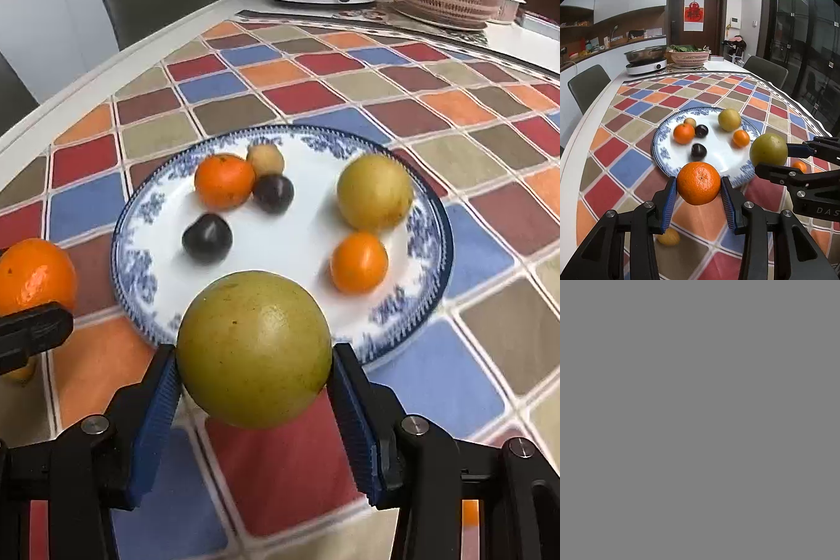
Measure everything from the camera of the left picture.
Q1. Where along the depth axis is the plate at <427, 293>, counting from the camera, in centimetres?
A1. 19.1 cm

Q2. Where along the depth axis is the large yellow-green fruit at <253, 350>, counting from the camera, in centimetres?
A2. 9.8 cm

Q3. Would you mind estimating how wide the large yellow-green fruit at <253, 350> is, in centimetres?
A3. 4.7 cm

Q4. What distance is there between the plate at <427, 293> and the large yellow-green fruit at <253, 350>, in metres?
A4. 0.132 m

